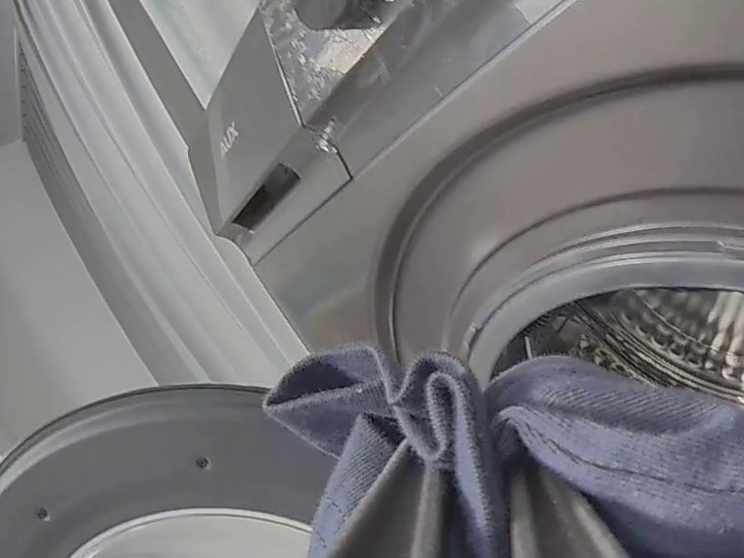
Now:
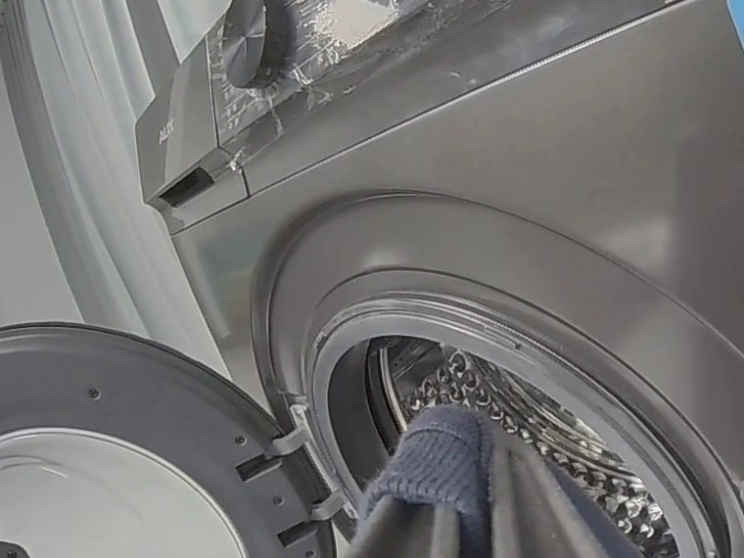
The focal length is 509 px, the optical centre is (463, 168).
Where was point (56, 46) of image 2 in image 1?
[83, 130]
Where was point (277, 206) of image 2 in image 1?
[394, 176]
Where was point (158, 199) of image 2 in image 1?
[229, 226]
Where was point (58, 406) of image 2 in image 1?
[163, 489]
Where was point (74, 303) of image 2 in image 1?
[154, 380]
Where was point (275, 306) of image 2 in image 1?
[401, 313]
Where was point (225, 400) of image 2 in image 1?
hidden
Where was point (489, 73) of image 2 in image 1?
out of view
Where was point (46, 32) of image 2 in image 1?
[70, 120]
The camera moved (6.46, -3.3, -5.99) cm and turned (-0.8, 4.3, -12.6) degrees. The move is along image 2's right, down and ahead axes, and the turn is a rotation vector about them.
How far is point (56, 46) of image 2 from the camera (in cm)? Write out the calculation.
In image 1: (83, 130)
Lens distortion: too large to triangulate
Estimated depth ~ 199.7 cm
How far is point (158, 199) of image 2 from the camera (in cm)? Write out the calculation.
In image 1: (229, 226)
Lens distortion: too large to triangulate
Estimated depth ~ 43.5 cm
